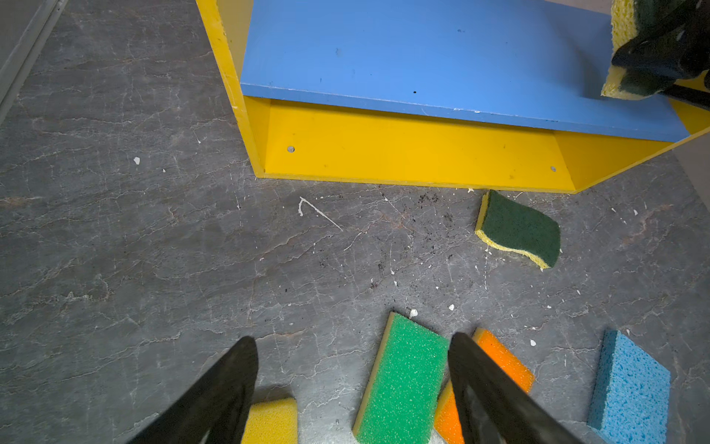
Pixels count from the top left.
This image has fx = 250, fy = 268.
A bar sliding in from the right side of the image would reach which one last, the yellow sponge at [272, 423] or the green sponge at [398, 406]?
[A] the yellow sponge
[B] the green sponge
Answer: A
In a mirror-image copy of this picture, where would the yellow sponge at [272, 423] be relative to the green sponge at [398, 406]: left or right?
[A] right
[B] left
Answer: A
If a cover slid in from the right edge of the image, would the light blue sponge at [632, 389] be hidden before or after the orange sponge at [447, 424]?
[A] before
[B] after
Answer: A
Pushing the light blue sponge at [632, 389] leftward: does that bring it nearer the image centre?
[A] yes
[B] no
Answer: A
